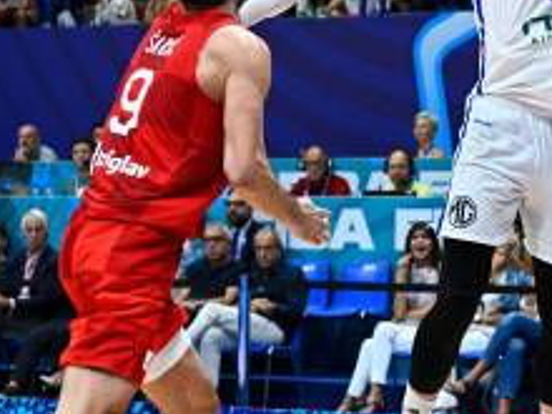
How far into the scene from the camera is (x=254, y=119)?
621 cm

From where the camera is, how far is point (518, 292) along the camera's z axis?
1244cm

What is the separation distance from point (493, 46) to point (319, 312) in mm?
6423

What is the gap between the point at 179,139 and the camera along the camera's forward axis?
6430 millimetres

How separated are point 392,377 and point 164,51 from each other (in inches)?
281

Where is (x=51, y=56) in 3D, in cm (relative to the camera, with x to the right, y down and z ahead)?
(-181, -122, 1880)

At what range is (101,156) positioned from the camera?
259 inches

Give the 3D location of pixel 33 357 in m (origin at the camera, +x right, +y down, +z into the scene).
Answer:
(-1.49, 0.93, 14.40)

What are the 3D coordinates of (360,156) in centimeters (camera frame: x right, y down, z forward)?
(62, -37, 1699)

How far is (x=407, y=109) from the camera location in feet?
55.4

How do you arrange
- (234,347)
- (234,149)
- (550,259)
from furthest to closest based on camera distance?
1. (234,347)
2. (550,259)
3. (234,149)

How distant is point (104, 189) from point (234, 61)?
21.6 inches

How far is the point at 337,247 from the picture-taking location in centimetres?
1499

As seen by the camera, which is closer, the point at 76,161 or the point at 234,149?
the point at 234,149

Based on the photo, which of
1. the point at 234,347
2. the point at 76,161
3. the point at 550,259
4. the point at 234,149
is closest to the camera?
the point at 234,149

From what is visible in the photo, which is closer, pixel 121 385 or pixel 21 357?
pixel 121 385

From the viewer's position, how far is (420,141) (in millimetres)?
15585

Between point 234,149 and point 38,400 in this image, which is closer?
point 234,149

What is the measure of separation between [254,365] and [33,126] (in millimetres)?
5587

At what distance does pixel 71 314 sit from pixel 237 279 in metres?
1.56

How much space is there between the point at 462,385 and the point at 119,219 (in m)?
6.61

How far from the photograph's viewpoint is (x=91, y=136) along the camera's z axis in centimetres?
1777

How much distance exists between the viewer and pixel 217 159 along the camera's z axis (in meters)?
6.49
